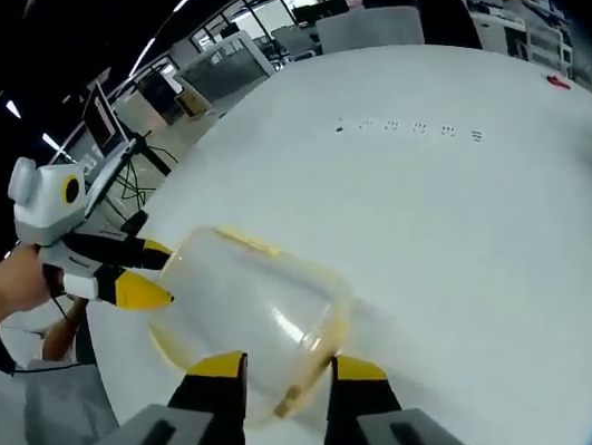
Of pixel x=397, y=157 and pixel x=436, y=245, which lies nearer to the camera?

Pixel x=436, y=245.

Checking: how far is pixel x=438, y=93 from my camera right now?

0.314 m.

What depth does the camera see pixel x=249, y=148 at?

0.442 m.

Pixel x=382, y=168 — depth?

0.261 m.

Tell me the distance from the camera to pixel x=217, y=128.

0.637 m.

From the camera, how far is pixel x=331, y=138?

0.341 m.

dist pixel x=249, y=148 to pixel x=438, y=93?

0.379 m.

